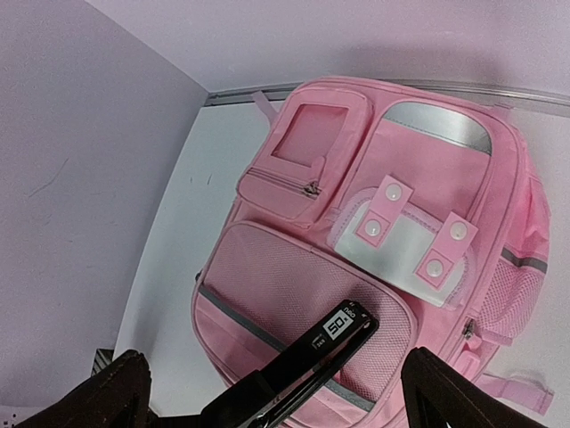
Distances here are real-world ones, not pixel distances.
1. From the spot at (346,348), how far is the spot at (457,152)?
about 18.1 cm
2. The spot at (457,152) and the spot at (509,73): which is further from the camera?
the spot at (509,73)
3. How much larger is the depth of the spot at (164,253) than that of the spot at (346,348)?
about 44.3 cm
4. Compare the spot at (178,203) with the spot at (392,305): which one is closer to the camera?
the spot at (392,305)
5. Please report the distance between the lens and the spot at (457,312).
about 21.0 cm
